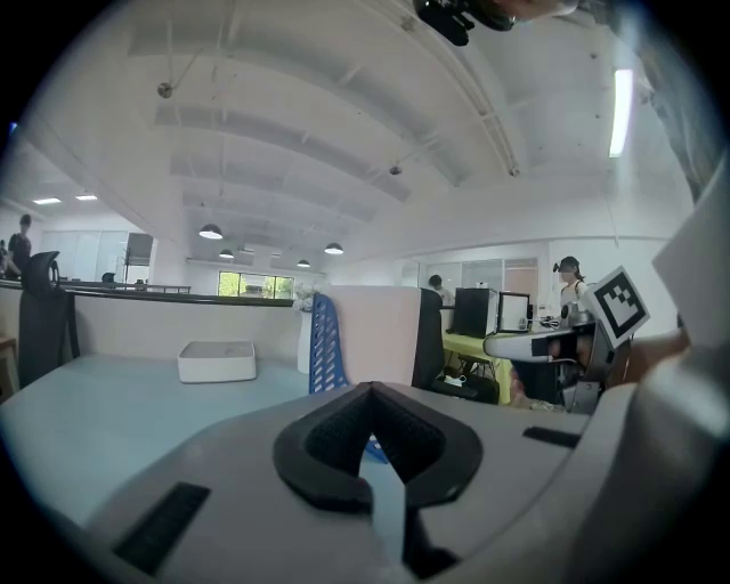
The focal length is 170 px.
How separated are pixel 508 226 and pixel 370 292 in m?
3.426

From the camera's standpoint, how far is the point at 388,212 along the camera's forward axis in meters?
4.411

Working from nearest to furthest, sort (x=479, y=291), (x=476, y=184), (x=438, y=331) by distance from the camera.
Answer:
(x=438, y=331), (x=479, y=291), (x=476, y=184)

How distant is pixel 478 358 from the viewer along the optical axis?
3.842 feet

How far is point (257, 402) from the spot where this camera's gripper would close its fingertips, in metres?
0.467

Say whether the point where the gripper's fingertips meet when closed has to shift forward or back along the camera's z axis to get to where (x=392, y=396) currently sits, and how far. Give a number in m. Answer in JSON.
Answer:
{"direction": "back", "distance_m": 0.021}

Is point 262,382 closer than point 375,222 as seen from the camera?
Yes

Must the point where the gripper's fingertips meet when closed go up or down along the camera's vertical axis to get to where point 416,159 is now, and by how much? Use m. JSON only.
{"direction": "up", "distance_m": 2.239}

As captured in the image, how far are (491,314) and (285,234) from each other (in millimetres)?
5954

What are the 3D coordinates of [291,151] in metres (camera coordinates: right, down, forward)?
(-1.389, -2.608, 2.465)

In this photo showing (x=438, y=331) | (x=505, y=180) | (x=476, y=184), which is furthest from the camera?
(x=476, y=184)

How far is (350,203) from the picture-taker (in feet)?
14.113

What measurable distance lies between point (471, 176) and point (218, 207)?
5.929m

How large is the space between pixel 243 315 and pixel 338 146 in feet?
10.908

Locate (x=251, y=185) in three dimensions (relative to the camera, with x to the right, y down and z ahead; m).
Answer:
(-2.577, -2.412, 3.033)

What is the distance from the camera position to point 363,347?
0.313 meters

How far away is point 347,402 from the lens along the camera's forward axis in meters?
0.083

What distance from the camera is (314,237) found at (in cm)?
564.9

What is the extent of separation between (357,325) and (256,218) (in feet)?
18.110

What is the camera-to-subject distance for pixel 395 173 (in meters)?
2.164

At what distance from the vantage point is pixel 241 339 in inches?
24.11

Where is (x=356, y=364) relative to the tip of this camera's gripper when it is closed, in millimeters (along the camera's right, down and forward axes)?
(-29, 83, 207)

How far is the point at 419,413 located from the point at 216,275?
6.942 meters

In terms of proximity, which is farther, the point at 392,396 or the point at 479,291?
the point at 479,291

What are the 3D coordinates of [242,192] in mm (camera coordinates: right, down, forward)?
(-3004, -2442, 3250)

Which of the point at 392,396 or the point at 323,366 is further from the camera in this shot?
the point at 323,366

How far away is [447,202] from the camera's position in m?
3.201
